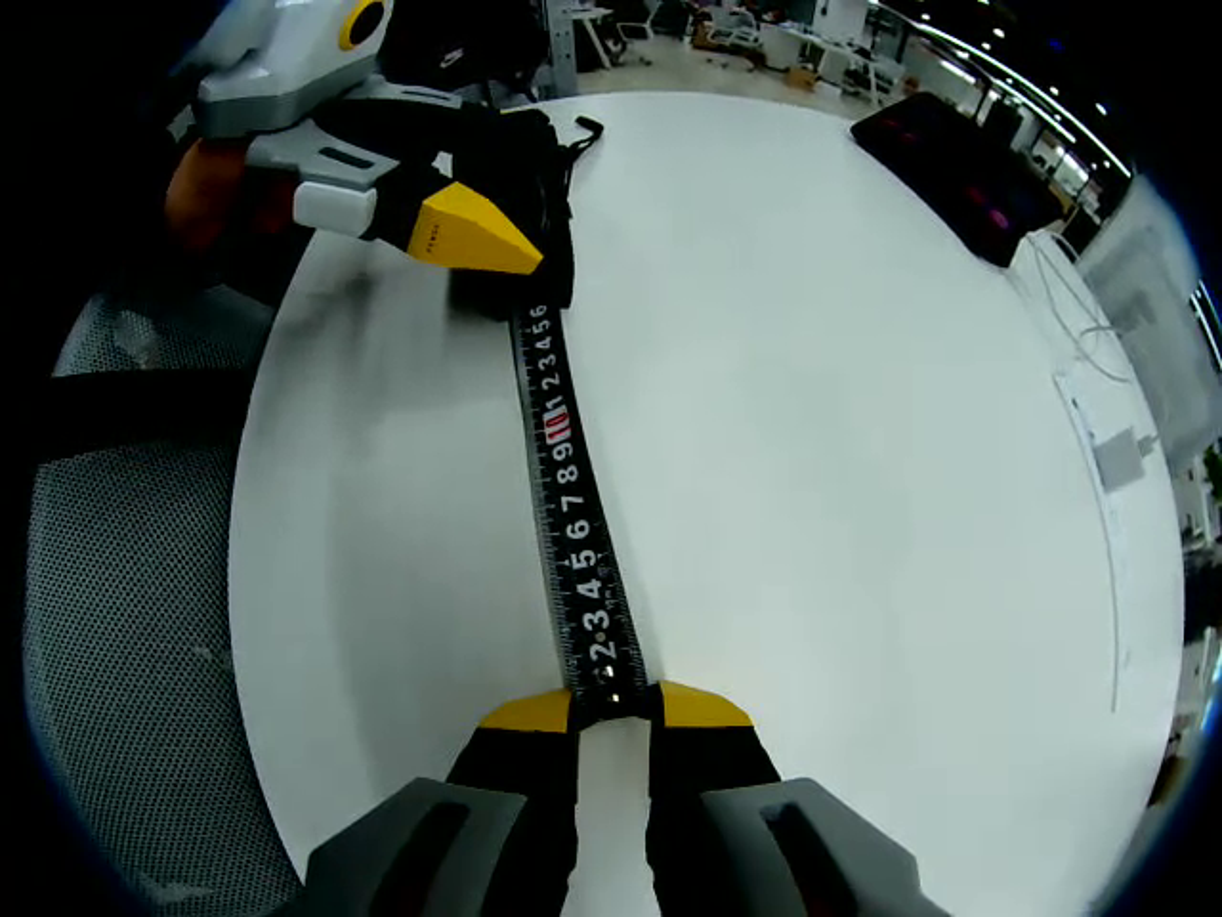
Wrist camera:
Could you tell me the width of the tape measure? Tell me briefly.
Close to 2.1 cm.
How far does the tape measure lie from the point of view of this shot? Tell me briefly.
I'd say 11.4 cm.
